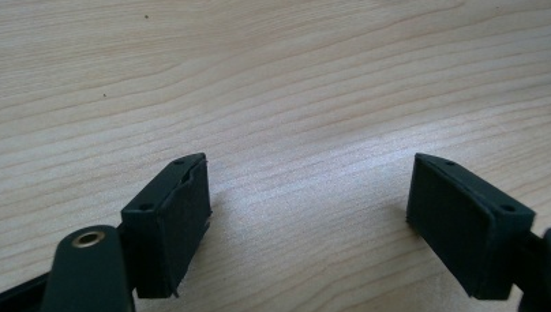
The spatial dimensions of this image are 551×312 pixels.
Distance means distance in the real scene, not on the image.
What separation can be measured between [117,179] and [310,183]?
73 mm

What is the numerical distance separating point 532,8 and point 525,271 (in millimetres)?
170

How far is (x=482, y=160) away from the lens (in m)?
0.115

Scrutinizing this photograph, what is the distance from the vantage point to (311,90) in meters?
0.133

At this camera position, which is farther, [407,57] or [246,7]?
[246,7]

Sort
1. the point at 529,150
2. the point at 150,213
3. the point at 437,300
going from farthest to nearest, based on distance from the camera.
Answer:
the point at 529,150, the point at 437,300, the point at 150,213

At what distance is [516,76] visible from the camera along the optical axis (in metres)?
0.136

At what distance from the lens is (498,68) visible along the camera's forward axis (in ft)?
0.454

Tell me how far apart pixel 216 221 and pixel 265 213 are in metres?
0.018

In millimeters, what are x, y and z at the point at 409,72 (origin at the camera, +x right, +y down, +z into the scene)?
(63, -39, 138)

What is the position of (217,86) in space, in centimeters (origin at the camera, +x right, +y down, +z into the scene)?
(-2.6, -3.2, 13.5)

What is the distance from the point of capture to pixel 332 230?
0.103 meters

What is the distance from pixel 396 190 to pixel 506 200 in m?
0.047

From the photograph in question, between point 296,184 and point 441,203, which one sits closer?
point 441,203

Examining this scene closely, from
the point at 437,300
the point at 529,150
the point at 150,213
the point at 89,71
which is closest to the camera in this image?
the point at 150,213

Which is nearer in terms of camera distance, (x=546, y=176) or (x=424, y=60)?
(x=546, y=176)

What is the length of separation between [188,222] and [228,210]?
31mm

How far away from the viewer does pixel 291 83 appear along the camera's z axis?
136 mm

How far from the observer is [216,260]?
0.323 ft

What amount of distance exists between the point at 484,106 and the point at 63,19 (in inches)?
8.49

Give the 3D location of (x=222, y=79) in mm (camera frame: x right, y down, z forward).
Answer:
(-24, -35, 138)

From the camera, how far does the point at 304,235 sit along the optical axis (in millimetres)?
102

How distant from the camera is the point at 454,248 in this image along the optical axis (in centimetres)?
7.1
